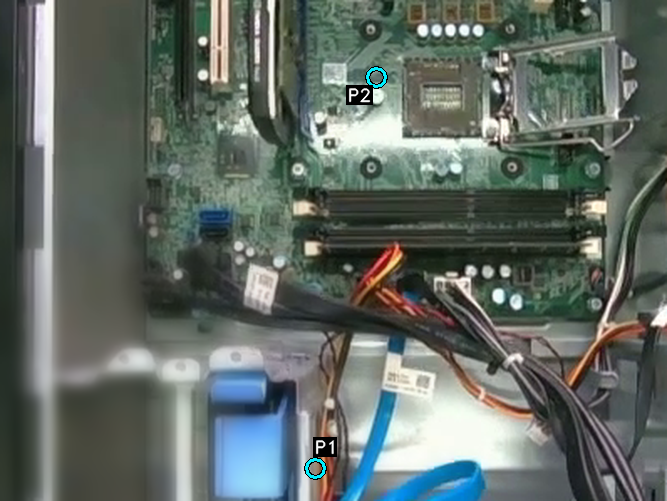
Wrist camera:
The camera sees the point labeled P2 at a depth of 0.366 m.
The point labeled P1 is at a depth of 0.228 m.
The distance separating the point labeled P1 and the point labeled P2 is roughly 0.220 m.
